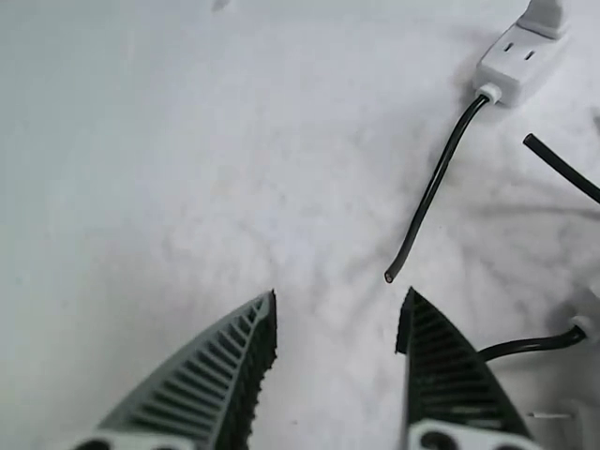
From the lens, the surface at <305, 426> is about 16.6 cm away.
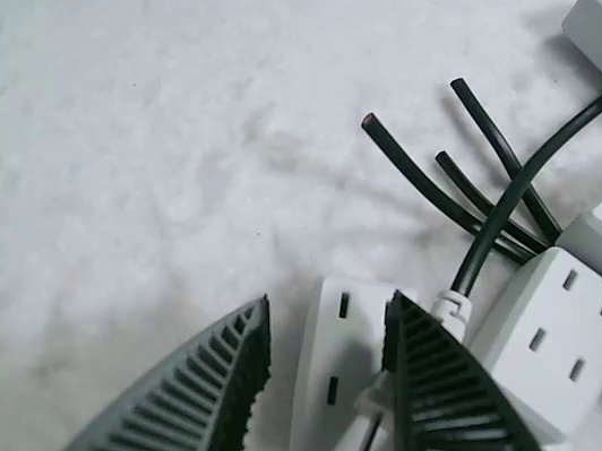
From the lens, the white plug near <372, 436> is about 12.5 cm away.
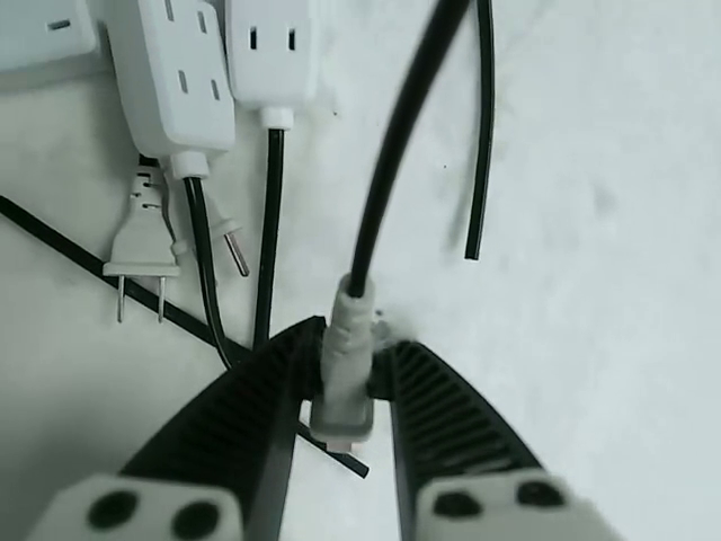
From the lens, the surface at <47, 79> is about 16.9 cm away.
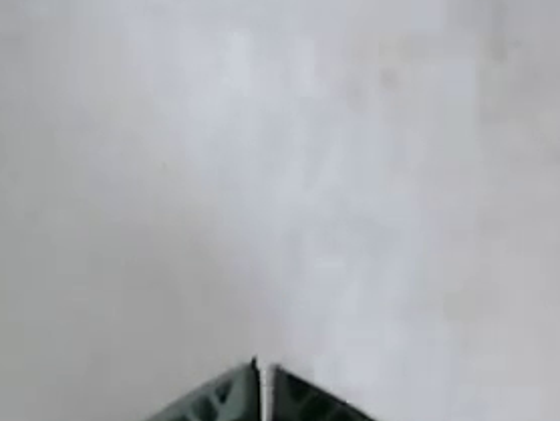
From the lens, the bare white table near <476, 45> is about 13.8 cm away.
